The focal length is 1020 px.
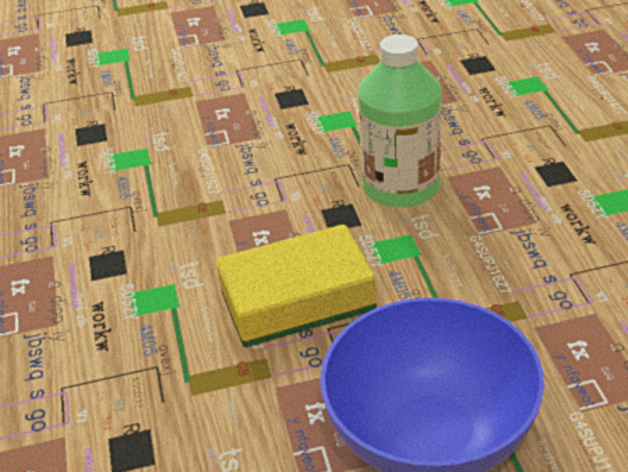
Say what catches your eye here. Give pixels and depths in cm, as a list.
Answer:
- bottle [399, 127]: 83.1 cm
- bowl [431, 388]: 71.8 cm
- sponge [296, 285]: 76.5 cm

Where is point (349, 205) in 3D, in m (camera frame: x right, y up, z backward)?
(0.031, 0.026, -0.891)

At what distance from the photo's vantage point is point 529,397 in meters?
0.666

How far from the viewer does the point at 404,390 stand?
718 mm

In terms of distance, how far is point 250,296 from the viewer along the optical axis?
760 millimetres

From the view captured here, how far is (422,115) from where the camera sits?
82.8 cm

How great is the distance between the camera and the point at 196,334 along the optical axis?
78.3 centimetres

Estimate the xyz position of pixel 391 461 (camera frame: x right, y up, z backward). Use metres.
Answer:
(0.046, -0.135, -0.613)

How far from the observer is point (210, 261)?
2.778ft

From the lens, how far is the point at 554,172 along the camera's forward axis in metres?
0.908

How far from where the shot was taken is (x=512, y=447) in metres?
0.622
